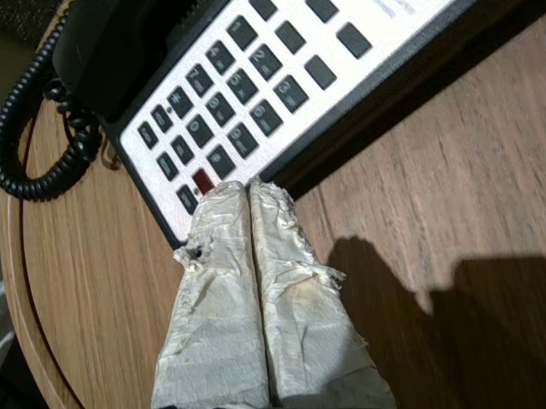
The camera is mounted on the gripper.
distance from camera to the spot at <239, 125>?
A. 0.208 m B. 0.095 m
A. 0.208 m
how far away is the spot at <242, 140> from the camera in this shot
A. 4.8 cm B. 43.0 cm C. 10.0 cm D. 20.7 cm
D. 20.7 cm
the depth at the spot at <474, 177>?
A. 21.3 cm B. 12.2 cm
A. 21.3 cm
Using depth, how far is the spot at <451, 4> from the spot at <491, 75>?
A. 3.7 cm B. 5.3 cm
B. 5.3 cm
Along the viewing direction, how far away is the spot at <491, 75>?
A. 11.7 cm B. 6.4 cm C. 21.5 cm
C. 21.5 cm
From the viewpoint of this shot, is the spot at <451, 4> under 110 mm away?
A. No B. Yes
A. No
